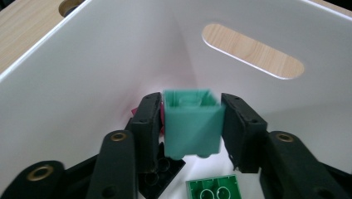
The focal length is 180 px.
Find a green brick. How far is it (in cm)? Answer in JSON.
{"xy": [212, 188], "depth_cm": 17.0}
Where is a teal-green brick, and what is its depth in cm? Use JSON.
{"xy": [191, 124], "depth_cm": 9.6}
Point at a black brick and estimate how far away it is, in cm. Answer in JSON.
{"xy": [162, 174], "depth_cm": 16.9}
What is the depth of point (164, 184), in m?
0.17
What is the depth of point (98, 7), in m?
0.09
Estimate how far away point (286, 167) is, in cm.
5.4
